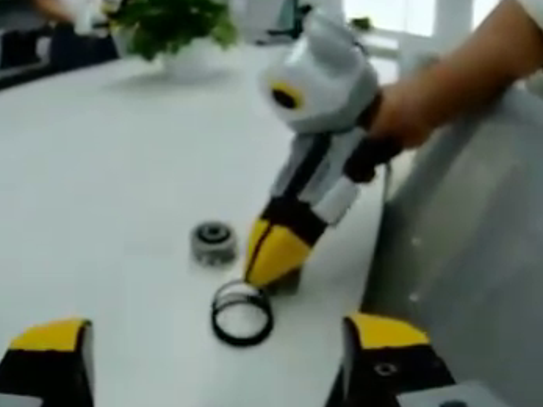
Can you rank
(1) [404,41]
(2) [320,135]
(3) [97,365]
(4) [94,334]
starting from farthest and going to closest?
(1) [404,41] > (2) [320,135] > (4) [94,334] > (3) [97,365]

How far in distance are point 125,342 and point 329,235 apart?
21.4 centimetres

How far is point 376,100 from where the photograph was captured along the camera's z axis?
0.24 meters

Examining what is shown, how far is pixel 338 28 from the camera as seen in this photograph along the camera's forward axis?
0.682ft

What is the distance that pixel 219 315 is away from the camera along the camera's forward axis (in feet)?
0.79

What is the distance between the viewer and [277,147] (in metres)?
0.51

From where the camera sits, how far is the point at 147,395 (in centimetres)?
17.4

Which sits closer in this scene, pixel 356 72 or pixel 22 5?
pixel 356 72

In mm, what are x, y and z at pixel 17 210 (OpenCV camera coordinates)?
(-291, 16, 305)

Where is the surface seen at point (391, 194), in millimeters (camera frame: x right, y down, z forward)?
(156, -8, 410)

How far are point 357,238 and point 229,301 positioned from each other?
0.492 feet

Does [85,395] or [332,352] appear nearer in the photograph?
[85,395]

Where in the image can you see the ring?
[241,313]

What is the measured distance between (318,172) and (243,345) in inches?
5.22

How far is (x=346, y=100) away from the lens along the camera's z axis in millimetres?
220

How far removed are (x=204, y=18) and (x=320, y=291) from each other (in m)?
0.78

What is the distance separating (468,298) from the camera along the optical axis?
7.71 inches

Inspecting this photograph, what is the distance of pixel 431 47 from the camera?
411.8 cm
